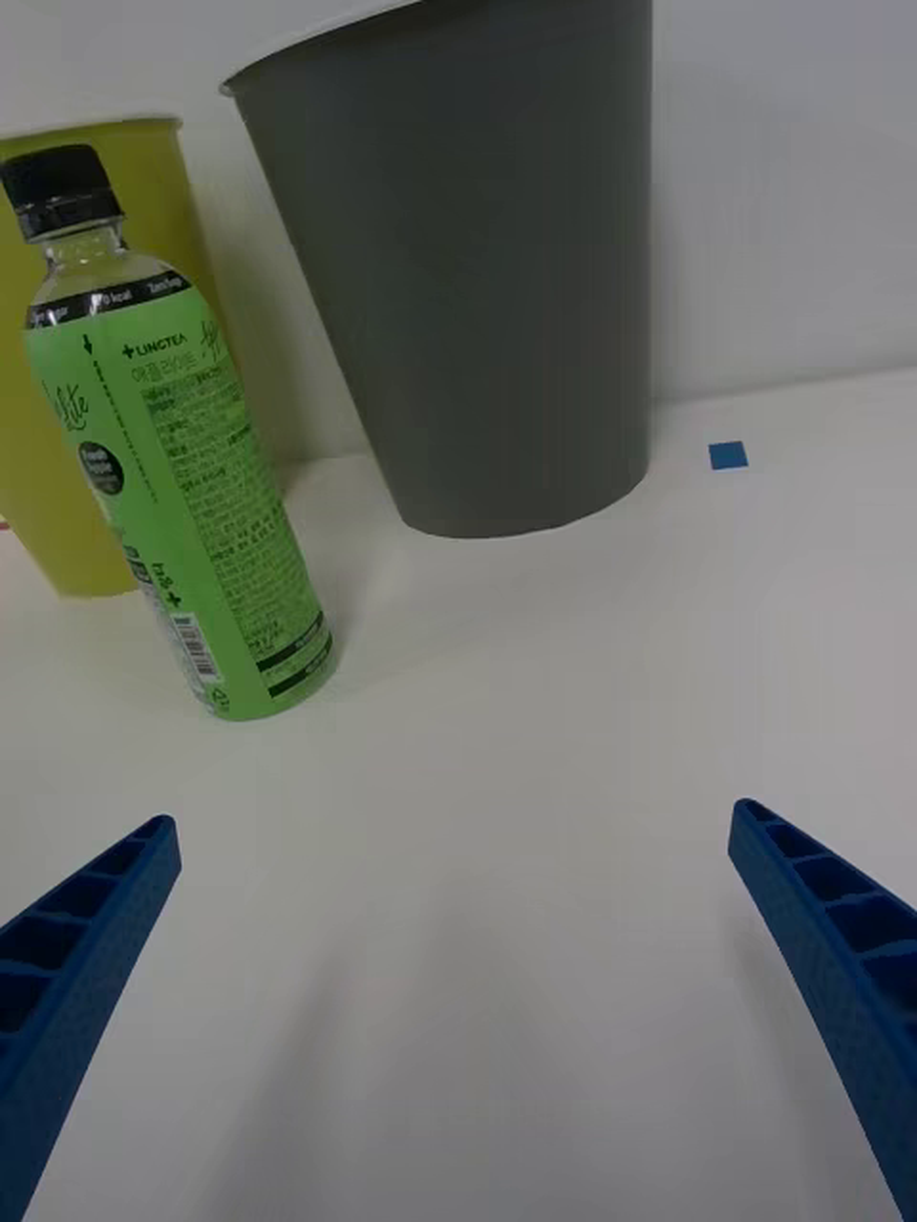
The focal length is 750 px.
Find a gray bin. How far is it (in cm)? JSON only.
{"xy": [478, 249], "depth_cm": 32.1}
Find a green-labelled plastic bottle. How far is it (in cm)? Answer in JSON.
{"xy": [176, 449], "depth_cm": 25.1}
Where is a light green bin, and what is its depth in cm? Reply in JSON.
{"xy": [42, 487], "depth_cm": 41.2}
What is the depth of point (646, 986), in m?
0.183
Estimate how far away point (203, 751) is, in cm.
30.3
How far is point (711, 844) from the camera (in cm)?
21.3
